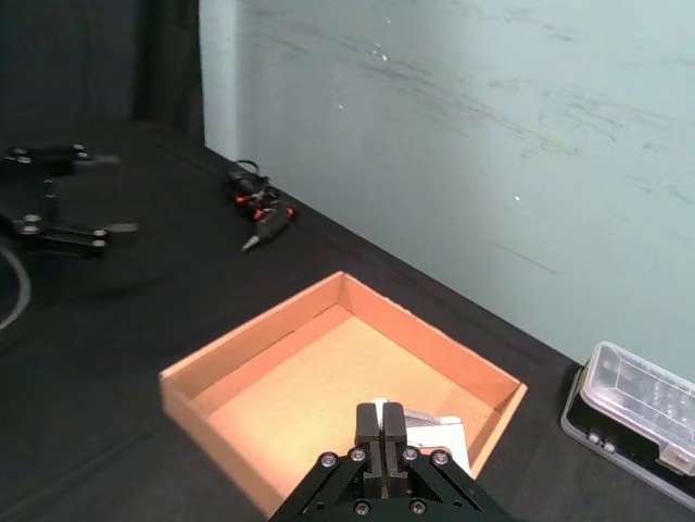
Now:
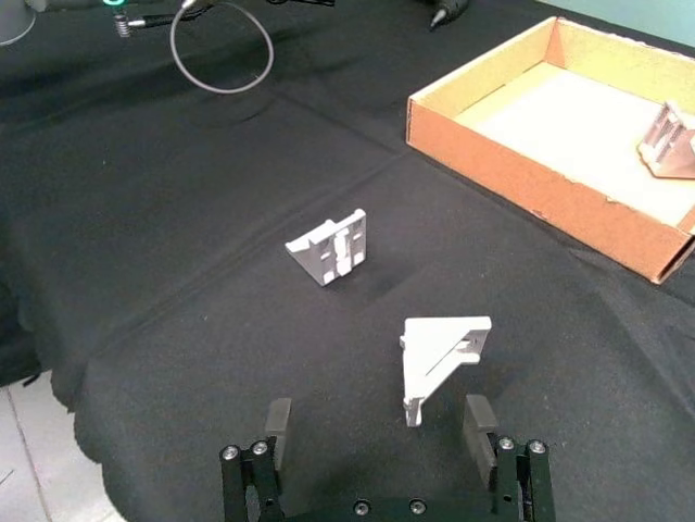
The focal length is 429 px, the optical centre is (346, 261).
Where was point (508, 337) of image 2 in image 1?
out of view
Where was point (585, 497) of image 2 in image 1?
out of view
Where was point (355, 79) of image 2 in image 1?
[140, 312]
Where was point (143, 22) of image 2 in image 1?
out of view
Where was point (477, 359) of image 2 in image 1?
out of view
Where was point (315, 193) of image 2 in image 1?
[18, 492]
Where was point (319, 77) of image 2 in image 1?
[101, 305]
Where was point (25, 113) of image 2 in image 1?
out of view
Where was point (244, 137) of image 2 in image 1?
out of view
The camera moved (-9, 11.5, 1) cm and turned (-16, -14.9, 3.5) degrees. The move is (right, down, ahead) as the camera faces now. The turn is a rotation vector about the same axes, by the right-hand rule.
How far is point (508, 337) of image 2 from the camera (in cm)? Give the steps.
In image 1: out of view, so can't triangulate
Depth ≈ 23.1 cm
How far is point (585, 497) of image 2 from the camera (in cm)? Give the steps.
In image 1: out of view, so can't triangulate
Depth ≈ 18.3 cm
